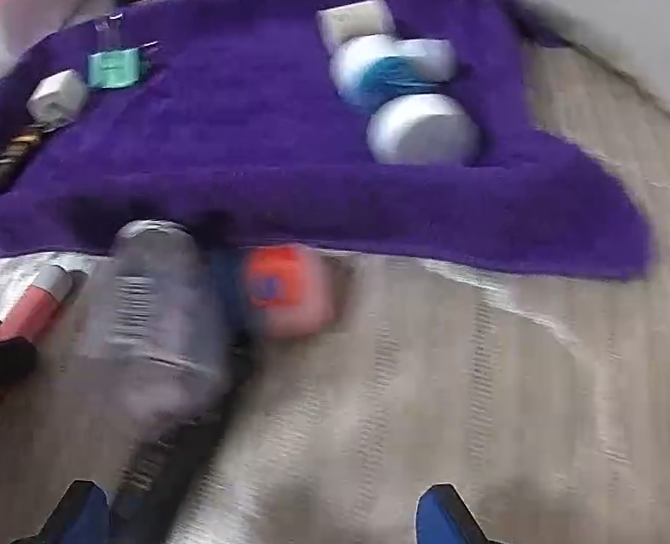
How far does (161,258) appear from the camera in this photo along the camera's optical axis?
171 mm

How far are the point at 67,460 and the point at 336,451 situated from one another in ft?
0.32

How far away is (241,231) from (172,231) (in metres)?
0.03

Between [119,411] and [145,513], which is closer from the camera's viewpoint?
[145,513]

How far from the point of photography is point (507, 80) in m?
0.20

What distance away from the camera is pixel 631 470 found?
0.436 ft

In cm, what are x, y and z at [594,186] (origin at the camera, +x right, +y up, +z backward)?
(9.0, 3.2, -16.5)

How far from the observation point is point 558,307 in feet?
0.56

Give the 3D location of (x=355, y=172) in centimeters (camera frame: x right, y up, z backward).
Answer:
(0.7, 3.3, -17.1)

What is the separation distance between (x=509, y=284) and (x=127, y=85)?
0.873 feet

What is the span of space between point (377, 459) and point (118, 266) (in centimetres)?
10.3

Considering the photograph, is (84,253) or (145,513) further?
(84,253)

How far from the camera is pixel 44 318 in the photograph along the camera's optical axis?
0.20 m

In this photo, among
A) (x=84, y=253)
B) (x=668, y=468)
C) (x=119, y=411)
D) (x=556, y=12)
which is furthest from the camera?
(x=556, y=12)

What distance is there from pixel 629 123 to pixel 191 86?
0.25m

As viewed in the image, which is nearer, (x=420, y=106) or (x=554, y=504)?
(x=554, y=504)

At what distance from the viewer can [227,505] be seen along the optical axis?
0.14 meters

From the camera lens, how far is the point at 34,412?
0.17 m

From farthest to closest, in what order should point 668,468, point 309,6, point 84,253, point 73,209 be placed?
point 309,6 → point 84,253 → point 73,209 → point 668,468

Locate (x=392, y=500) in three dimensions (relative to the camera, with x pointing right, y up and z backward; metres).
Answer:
(0.018, -0.064, -0.140)

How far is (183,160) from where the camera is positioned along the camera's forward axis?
0.25 meters

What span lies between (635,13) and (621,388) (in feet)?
0.61

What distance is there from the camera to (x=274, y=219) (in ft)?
0.61
